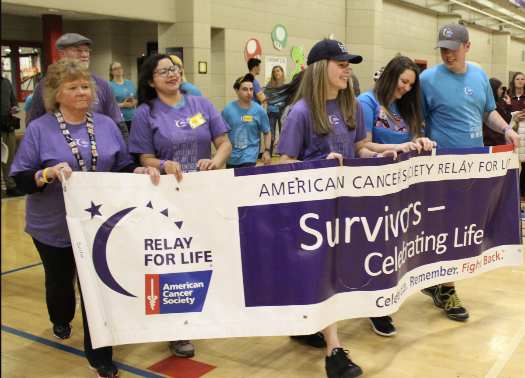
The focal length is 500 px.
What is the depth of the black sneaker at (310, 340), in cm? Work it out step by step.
Edge pixels: (290, 338), (323, 334)
True span across the view ≈ 17.0 cm
Apparent span = √((323 - 290)² + (338 - 334)²) = 33 px
Depth = focal length × true span / apparent span = 500 × 17.0 / 33 = 257.6 cm
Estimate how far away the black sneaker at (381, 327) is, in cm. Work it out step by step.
Edge pixels: (368, 318), (395, 333)
True span across the view ≈ 17.2 cm
Apparent span = √((395 - 368)² + (333 - 318)²) = 31 px
Depth = focal length × true span / apparent span = 500 × 17.2 / 31 = 277.4 cm
